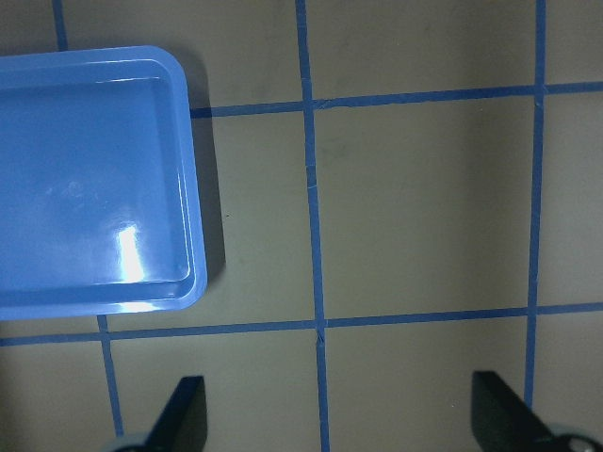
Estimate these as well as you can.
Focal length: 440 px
- How far is it from the spot at pixel (198, 170) over to the spot at pixel (568, 23) (mm)?
- ~409 mm.
- How far is the spot at pixel (73, 436) from where the picture was taken (mm)?
- ~523 mm.
- In this image, is the spot at pixel (137, 261) over 200 mm away from the camera? True or false?
- True.
